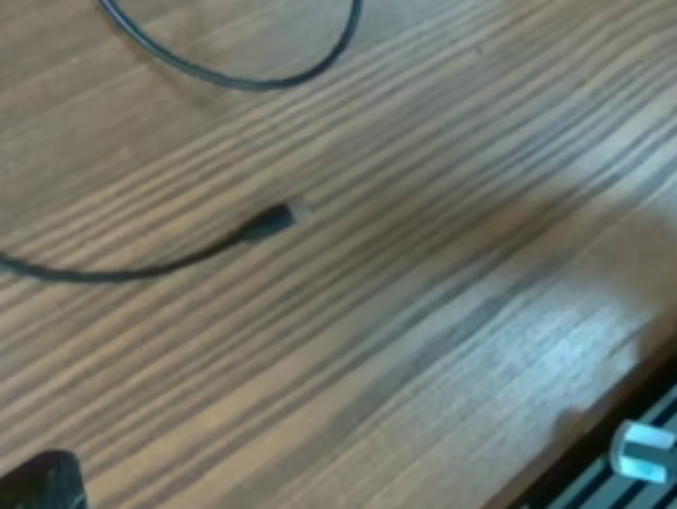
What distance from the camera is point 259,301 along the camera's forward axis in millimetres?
351

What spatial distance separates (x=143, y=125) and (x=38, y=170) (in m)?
0.041

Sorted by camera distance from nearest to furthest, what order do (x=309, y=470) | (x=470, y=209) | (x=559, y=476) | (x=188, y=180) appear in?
(x=188, y=180) → (x=309, y=470) → (x=470, y=209) → (x=559, y=476)

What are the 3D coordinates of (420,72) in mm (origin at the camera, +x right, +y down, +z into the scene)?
(37, -81, 375)

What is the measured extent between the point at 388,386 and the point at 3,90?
0.197 m

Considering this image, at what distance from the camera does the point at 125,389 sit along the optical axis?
0.330 metres

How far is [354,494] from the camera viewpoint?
378 millimetres

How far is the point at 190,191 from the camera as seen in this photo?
0.335 metres

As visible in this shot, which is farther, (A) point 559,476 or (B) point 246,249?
(A) point 559,476

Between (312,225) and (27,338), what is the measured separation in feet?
0.383

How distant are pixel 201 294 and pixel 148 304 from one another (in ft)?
0.067

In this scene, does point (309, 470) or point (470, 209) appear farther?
point (470, 209)

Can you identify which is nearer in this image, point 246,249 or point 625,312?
point 246,249

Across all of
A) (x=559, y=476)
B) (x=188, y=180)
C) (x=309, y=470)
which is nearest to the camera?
(x=188, y=180)

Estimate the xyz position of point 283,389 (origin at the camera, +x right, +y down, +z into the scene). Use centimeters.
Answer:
(-2.2, 5.5, 35.9)

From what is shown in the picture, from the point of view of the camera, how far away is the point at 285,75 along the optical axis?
34.7cm

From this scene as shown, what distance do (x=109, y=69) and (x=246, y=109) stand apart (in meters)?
0.054

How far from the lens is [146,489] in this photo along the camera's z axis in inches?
13.28

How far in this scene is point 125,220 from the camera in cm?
32.5

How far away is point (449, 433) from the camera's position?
0.397 metres

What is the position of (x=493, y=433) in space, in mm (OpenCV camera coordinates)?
(75, 85, 409)

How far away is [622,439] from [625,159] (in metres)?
0.141

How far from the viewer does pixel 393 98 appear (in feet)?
1.213
